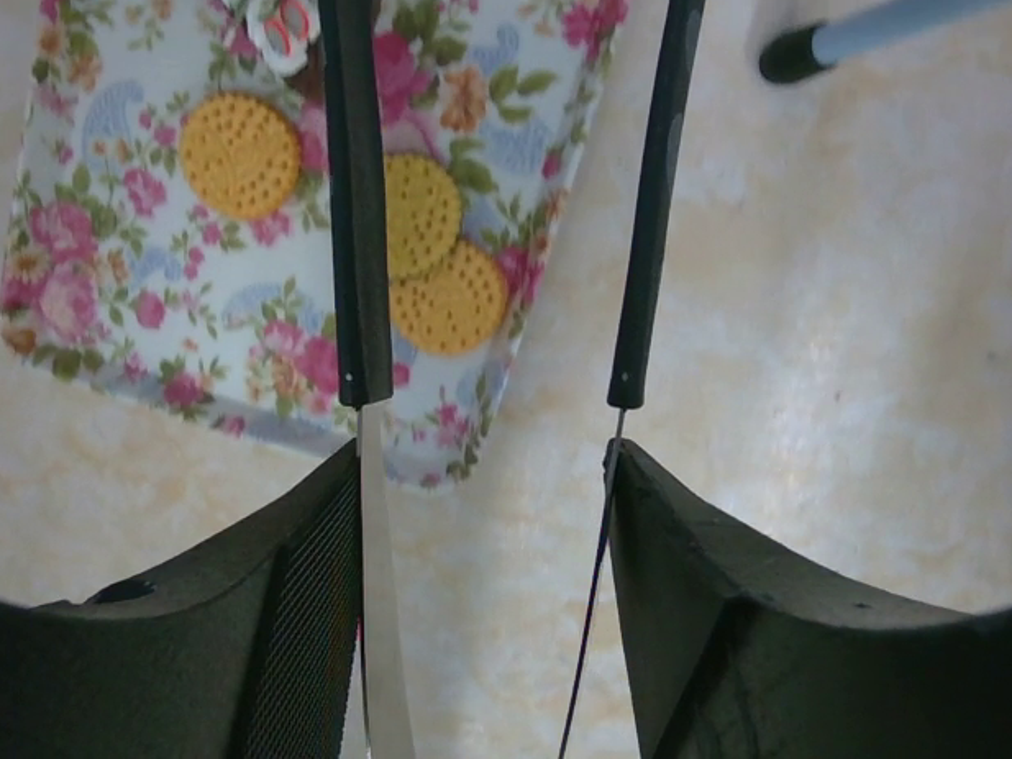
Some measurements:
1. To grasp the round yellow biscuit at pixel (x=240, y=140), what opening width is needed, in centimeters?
approx. 4.8 centimetres
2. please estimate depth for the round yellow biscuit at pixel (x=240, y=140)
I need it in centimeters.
approx. 27.5 centimetres
